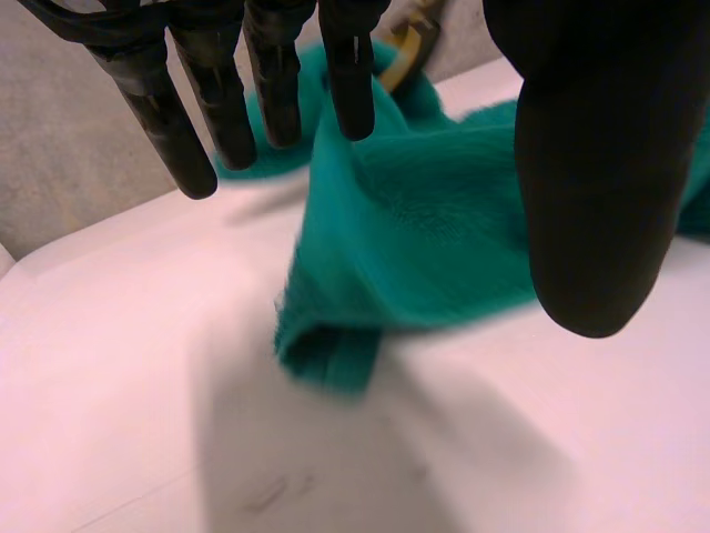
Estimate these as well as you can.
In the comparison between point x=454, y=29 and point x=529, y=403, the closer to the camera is point x=529, y=403.
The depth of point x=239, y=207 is 44.2 centimetres.
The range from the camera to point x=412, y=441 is 16.5 centimetres.
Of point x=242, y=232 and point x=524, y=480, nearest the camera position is point x=524, y=480.
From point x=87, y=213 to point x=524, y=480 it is 65.3 centimetres.
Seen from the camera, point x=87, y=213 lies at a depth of 60.9 centimetres.
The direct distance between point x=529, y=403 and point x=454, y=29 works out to 69.1 centimetres.
